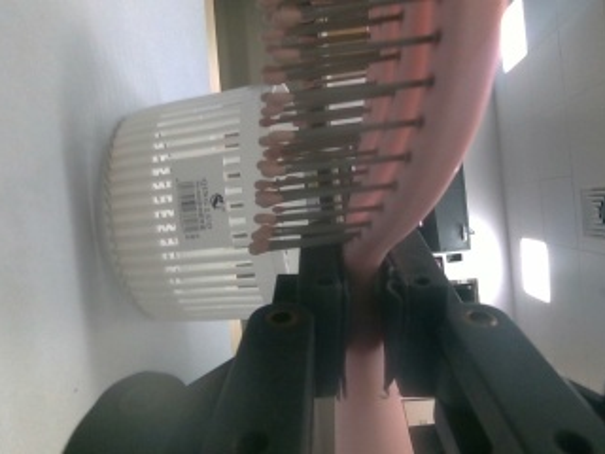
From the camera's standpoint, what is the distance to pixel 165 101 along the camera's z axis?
330 millimetres

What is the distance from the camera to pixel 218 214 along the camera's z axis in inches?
8.73

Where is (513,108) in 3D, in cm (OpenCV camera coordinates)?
(199.8, -112.0, 378.4)

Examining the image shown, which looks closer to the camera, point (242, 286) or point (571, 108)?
point (242, 286)

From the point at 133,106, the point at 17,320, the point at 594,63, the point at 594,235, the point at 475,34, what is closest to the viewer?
the point at 475,34

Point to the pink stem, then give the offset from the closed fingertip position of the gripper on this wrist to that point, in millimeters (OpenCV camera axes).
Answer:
(362, 320), offset (-1, 14, -25)

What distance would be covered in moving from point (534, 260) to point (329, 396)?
4173mm

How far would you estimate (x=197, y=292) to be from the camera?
0.24 metres

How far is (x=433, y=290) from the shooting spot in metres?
0.07

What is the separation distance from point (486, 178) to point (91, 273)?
170.38 inches

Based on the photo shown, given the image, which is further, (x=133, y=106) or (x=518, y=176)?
(x=518, y=176)

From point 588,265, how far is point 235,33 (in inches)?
119.44

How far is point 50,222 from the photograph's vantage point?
0.647ft

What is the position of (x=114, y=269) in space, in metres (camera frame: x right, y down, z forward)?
(-0.108, 0.024, 0.240)

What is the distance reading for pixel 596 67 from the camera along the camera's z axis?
104.72 inches

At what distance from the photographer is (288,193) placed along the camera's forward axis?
86mm

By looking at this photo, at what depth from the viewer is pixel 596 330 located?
2998 millimetres

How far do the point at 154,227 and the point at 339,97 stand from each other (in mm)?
180
